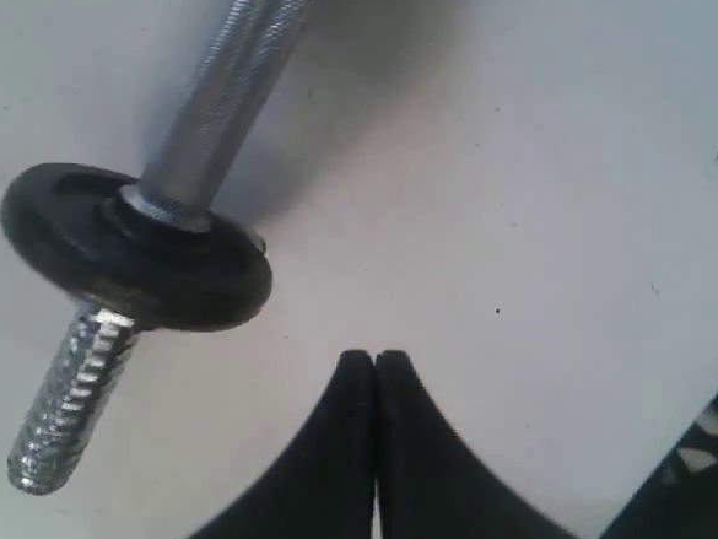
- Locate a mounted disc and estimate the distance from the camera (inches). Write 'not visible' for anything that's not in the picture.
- x=134, y=249, 7.2 inches
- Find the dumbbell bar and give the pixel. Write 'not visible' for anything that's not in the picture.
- x=225, y=76
